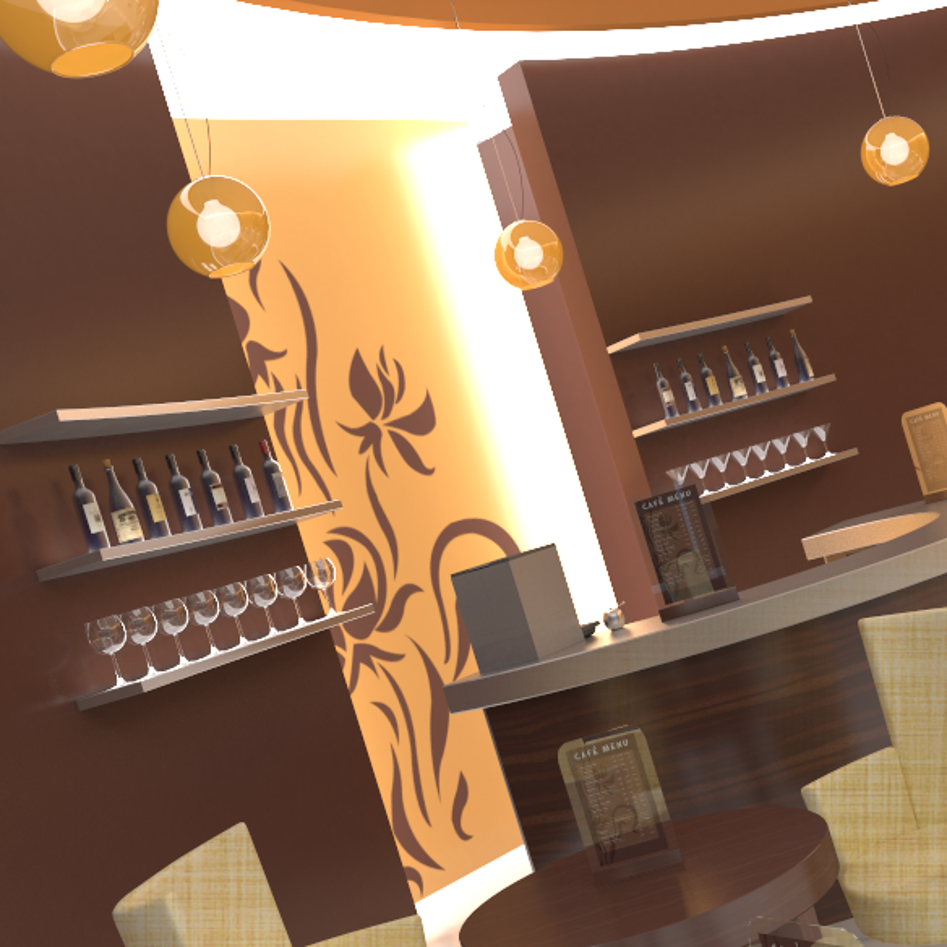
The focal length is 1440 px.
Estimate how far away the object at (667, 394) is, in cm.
733.0
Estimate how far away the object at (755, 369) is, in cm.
773.6
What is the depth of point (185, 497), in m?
4.997
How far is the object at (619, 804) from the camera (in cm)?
328.8
